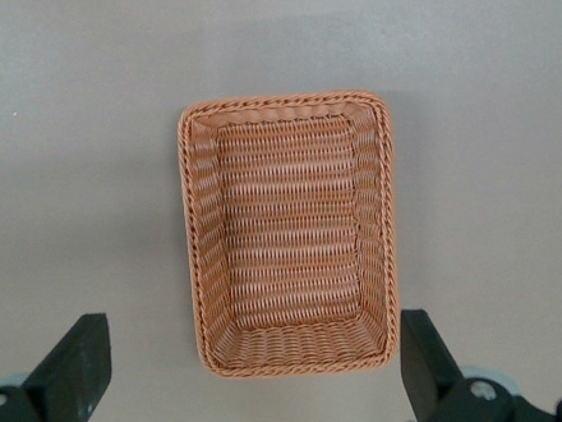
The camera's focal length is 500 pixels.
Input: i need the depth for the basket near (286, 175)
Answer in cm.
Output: Approximately 62.0 cm.
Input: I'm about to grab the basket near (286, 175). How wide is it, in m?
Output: Approximately 0.238 m.
